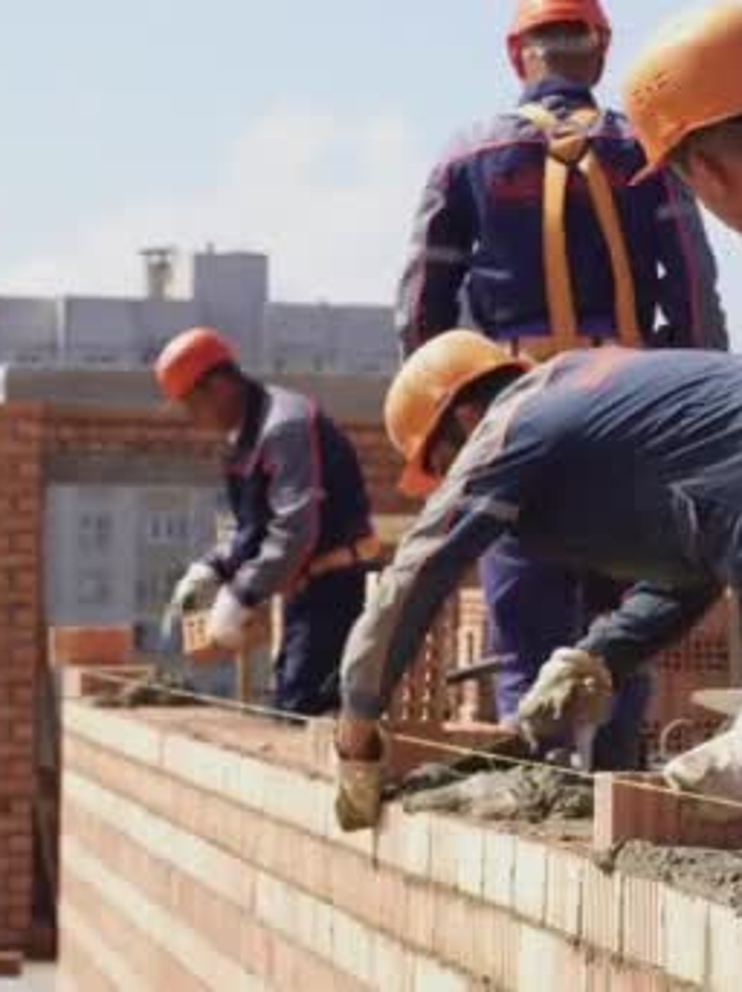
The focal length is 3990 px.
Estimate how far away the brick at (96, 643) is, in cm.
1571.9
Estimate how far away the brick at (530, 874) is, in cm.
560.5
